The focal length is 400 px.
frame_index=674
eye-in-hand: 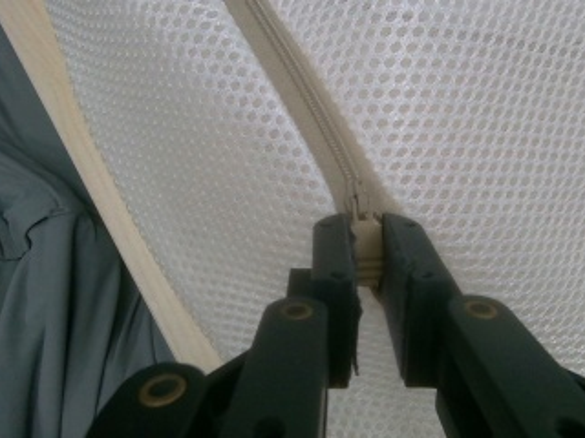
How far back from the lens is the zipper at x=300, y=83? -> ~12.5 cm
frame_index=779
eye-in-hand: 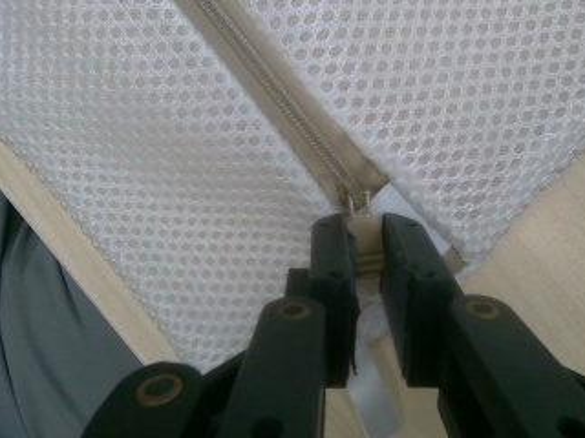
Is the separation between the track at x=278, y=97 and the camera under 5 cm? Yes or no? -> no
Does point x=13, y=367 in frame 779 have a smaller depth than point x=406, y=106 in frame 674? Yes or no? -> no
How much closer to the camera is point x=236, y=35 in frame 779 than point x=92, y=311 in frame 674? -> 11.1 cm
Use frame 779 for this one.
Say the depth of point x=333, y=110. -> ~12.4 cm
